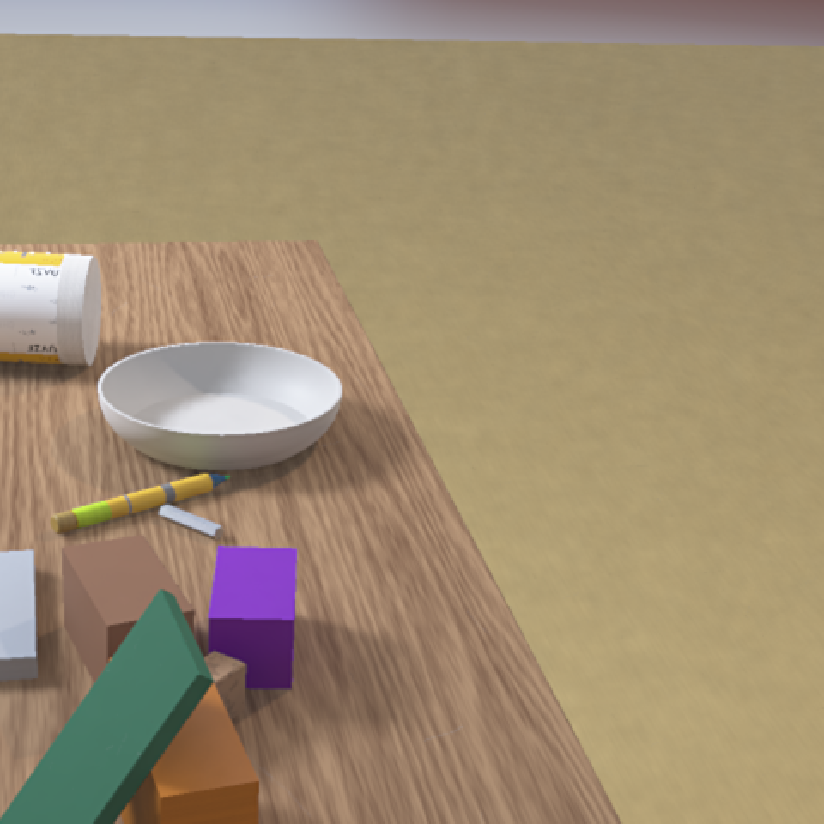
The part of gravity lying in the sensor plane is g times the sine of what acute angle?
67°.
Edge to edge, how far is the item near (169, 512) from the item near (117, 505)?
8 mm.
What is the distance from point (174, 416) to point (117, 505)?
127 mm.
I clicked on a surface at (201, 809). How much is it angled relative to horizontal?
90°.
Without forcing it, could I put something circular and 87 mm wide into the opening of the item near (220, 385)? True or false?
True.
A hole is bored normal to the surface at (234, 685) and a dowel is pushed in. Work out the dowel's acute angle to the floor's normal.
90°.
